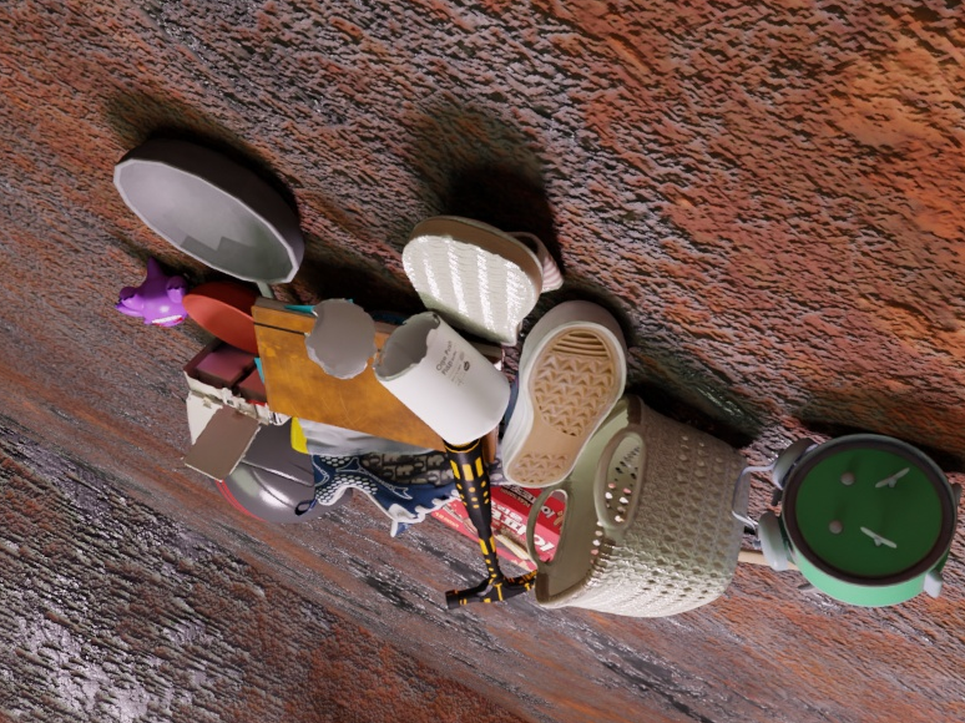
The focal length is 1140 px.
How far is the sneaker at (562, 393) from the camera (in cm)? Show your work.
Opposite edges: (586, 301), (540, 488)
Real size across the line of sight ≈ 16.4 cm
Size in pixels = √((586 - 540)² + (488 - 301)²) = 193 px
Depth = focal length · real size / size in pixels = 1140 · 16.4 / 193 = 96.9 cm
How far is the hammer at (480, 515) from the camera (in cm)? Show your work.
Opposite edges: (480, 439), (479, 602)
Real size across the line of sight ≈ 16.6 cm
Size in pixels = √((480 - 479)² + (602 - 439)²) = 163 px
Depth = focal length · real size / size in pixels = 1140 · 16.6 / 163 = 116.1 cm
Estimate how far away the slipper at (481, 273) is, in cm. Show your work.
Opposite edges: (411, 232), (559, 287)
Real size across the line of sight ≈ 12.1 cm
Size in pixels = √((559 - 411)² + (287 - 232)²) = 158 px
Depth = focal length · real size / size in pixels = 1140 · 12.1 / 158 = 87.3 cm
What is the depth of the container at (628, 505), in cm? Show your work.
Opposite edges: (633, 396), (633, 616)
Real size across the line of sight ≈ 20.1 cm
Size in pixels = 616 - 396 = 220 px
Depth = focal length · real size / size in pixels = 1140 · 20.1 / 220 = 104.2 cm
